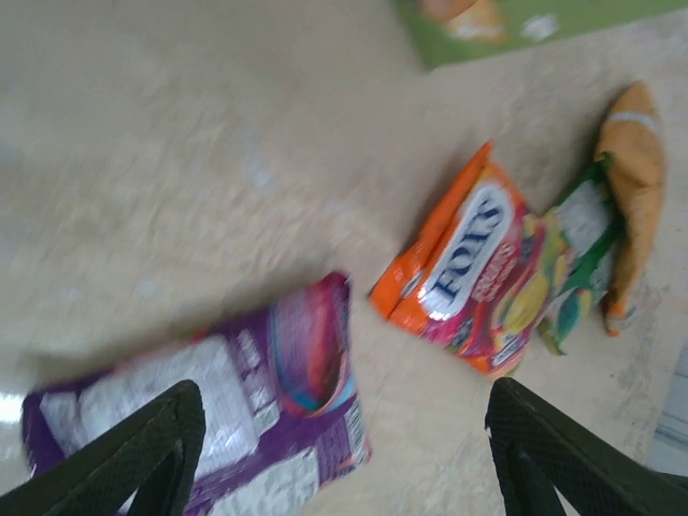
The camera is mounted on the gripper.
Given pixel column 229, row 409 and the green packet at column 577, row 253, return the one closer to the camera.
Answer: pixel column 229, row 409
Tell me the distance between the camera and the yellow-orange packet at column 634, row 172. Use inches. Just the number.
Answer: 13.2
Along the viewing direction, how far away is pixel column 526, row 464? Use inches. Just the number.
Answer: 3.2
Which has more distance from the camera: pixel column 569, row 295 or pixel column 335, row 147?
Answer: pixel column 569, row 295
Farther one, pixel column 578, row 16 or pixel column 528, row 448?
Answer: pixel column 578, row 16
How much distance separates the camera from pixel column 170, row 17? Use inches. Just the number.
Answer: 7.1
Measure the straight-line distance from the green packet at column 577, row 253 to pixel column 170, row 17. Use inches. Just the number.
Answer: 13.9
